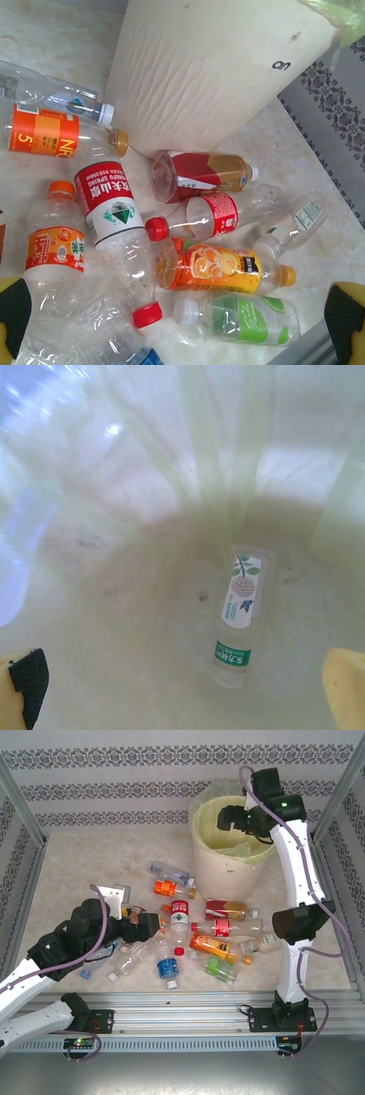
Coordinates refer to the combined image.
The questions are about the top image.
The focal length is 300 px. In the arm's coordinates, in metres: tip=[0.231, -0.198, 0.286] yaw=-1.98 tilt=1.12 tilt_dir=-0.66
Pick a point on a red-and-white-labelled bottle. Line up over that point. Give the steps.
Red-and-white-labelled bottle: pixel (108, 200)
Where the gripper would land: (51, 357)
Offset right in the image ≈ 0.018 m
Offset up in the image ≈ 0.154 m
Image right, in the arm's axes = (cos(yaw), sin(yaw)) = (cos(-1.98), sin(-1.98)) = (-0.398, -0.917)
Image up, in the arm's axes = (-sin(yaw), cos(yaw)) = (0.917, -0.398)
Move = offset right × image right + offset up × image up = 0.018 × (-0.398, -0.917) + 0.154 × (0.917, -0.398) = (0.134, -0.078) m
Target = tip + move = (0.231, -0.198) + (0.134, -0.078) = (0.365, -0.276) m
Distance to move = √(0.134² + (-0.078)²) = 0.155 m
Lined up to begin with (within 0.02 m)? 0.155 ≥ 0.02, so no
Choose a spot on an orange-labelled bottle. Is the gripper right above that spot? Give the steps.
Orange-labelled bottle: pixel (42, 140)
Where the gripper would land: (51, 357)
Offset right in the image ≈ -0.068 m
Offset up in the image ≈ 0.221 m
Image right, in the arm's axes = (cos(yaw), sin(yaw)) = (cos(-1.98), sin(-1.98)) = (-0.398, -0.917)
Image up, in the arm's axes = (-sin(yaw), cos(yaw)) = (0.917, -0.398)
Move = offset right × image right + offset up × image up = -0.068 × (-0.398, -0.917) + 0.221 × (0.917, -0.398) = (0.230, -0.026) m
Target = tip + move = (0.231, -0.198) + (0.230, -0.026) = (0.461, -0.224) m
Distance to move = √(0.230² + (-0.026)²) = 0.231 m
Lined up (within 0.02 m)? 0.231 ≥ 0.02, so no
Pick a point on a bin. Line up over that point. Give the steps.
Bin: pixel (226, 68)
Where the gripper would land: (51, 357)
Offset right in the image ≈ 0.088 m
Offset up in the image ≈ 0.256 m
Image right, in the arm's axes = (cos(yaw), sin(yaw)) = (cos(-1.98), sin(-1.98)) = (-0.398, -0.917)
Image up, in the arm's axes = (-sin(yaw), cos(yaw)) = (0.917, -0.398)
Move = offset right × image right + offset up × image up = 0.088 × (-0.398, -0.917) + 0.256 × (0.917, -0.398) = (0.200, -0.183) m
Target = tip + move = (0.231, -0.198) + (0.200, -0.183) = (0.431, -0.381) m
Distance to move = √(0.200² + (-0.183)²) = 0.271 m
Lined up to begin with (within 0.02 m)? 0.271 ≥ 0.02, so no
